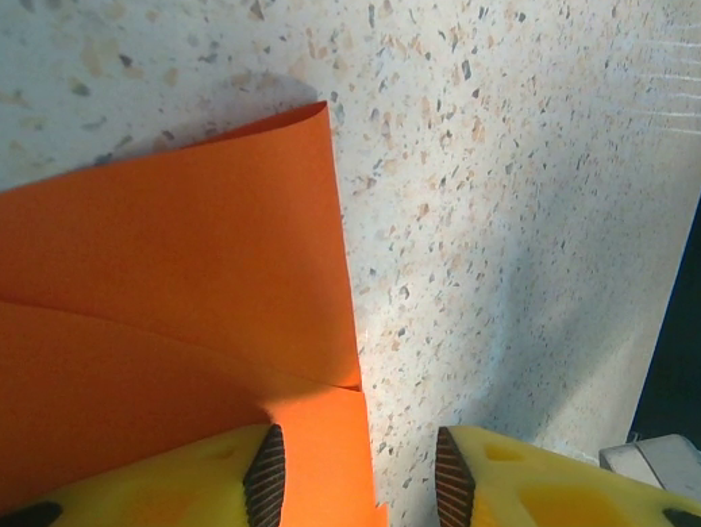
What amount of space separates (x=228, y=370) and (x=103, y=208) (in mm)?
33

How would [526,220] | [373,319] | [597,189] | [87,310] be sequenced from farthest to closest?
1. [597,189]
2. [526,220]
3. [373,319]
4. [87,310]

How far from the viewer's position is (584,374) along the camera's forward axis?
1.005ft

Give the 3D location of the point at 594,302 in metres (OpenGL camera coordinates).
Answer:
(0.130, -0.020, -0.278)

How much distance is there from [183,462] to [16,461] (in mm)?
21

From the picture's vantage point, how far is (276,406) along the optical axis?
9.5 cm

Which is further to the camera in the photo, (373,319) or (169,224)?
(373,319)

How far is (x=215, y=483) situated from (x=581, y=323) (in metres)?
0.239

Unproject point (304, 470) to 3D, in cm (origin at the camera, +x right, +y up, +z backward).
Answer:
(-0.9, -4.2, -10.8)

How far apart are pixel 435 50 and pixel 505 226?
68mm

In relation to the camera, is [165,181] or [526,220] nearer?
[165,181]

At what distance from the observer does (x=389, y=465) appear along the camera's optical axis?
5.57 inches

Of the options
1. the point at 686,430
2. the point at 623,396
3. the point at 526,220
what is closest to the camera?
the point at 526,220

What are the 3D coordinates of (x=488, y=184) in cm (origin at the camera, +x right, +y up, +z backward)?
(3.7, 2.1, -14.1)

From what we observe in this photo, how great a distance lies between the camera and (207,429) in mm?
83

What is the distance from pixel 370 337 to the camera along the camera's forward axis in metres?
0.117

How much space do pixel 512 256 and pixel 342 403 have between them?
8.5cm

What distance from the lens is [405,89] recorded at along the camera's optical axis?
0.336ft

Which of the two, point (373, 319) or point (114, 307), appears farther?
point (373, 319)

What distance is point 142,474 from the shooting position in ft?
0.233

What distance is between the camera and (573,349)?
269 mm

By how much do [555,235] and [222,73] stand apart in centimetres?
15.8

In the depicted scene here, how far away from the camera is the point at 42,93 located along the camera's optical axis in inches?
2.16
